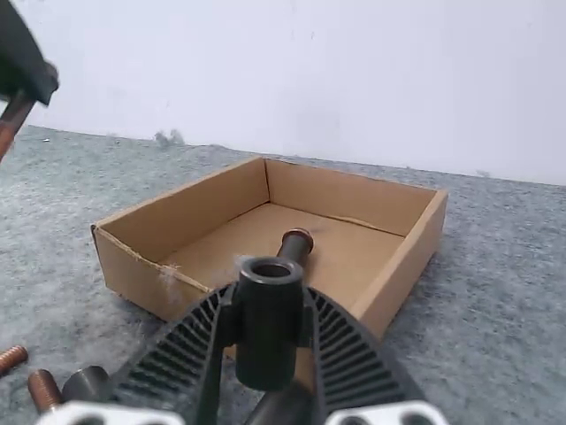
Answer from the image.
Kindly provide the distance between the black sleeve at 268,340 and the cardboard box at 133,257. Reply in plain English.
108 millimeters
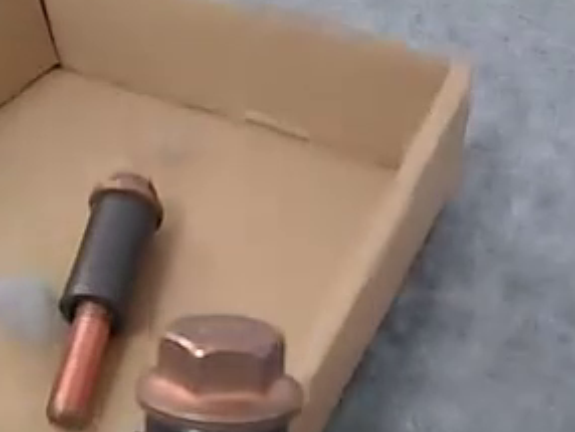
Kindly provide the distance between the point at 53,336 and the point at 45,422. Reply in plain English.
25 millimeters
